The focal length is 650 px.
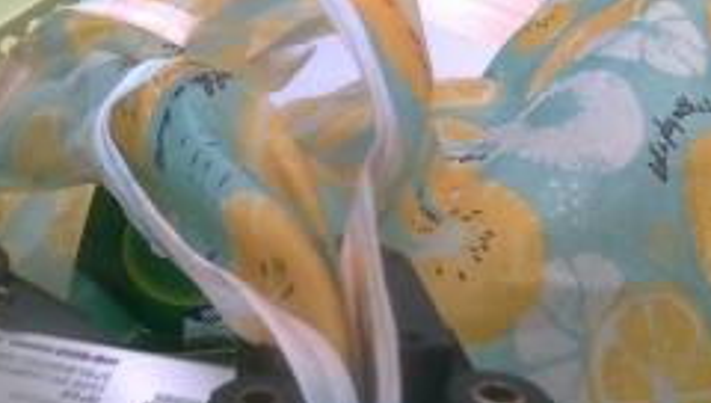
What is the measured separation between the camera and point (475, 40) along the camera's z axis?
1.162 ft

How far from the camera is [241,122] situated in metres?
0.097

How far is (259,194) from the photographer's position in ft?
0.300

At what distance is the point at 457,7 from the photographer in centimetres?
41.0

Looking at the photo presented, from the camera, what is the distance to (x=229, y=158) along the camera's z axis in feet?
0.307

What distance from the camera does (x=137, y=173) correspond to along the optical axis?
0.101 meters

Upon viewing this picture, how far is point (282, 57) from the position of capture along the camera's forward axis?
0.127 metres

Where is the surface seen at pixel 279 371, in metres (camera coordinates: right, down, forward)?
(-0.010, 0.022, 0.082)

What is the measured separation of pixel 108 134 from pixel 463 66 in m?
0.259

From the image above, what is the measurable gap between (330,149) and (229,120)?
0.021 metres

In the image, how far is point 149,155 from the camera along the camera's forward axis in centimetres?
9.8

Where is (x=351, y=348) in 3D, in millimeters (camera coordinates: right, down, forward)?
(-1, 20, 85)

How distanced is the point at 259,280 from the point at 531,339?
84mm

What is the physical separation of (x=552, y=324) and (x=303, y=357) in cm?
8.7

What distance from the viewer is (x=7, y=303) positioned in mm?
147

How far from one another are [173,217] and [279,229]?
18 millimetres

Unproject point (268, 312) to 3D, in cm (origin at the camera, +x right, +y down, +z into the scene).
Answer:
(-1.2, 1.5, 8.3)
